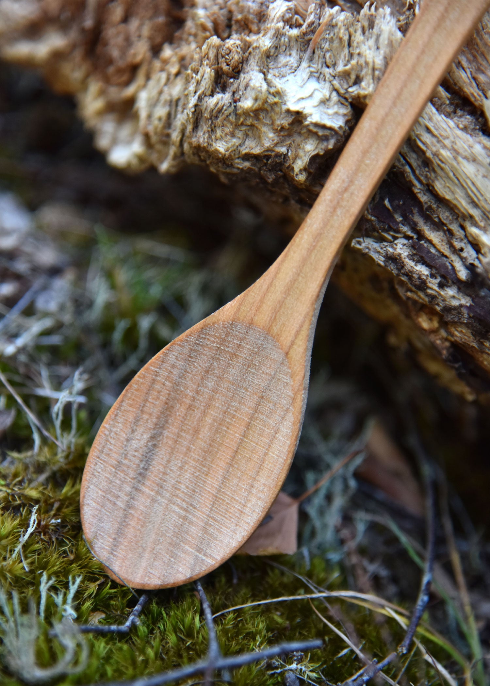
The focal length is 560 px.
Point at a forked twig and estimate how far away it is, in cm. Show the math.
Pixel: (117, 627)
Edge pixels: (82, 633), (149, 598)
Span in the image = sqrt((149 - 82)**2 + (633 - 598)**2) = 76 px
Actual span ~ 1.7 cm
Depth = focal length * actual span / span in the image = 560 * 1.7 / 76 = 12.5 cm
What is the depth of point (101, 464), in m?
0.138
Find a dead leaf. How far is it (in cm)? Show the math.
Pixel: (390, 471)
Edge pixels: (369, 436), (419, 516)
Span in the image = sqrt((419 - 369)**2 + (516 - 436)**2) = 94 px
Actual span ~ 3.2 cm
Depth = focal length * actual span / span in the image = 560 * 3.2 / 94 = 19.1 cm
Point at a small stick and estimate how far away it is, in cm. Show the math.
Pixel: (425, 576)
Edge pixels: (363, 685), (412, 424)
Span in the image = sqrt((412 - 363)**2 + (685 - 424)**2) = 266 px
Actual span ~ 7.0 cm
Depth = focal length * actual span / span in the image = 560 * 7.0 / 266 = 14.7 cm
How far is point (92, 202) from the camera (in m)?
0.237
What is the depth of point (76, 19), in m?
0.178
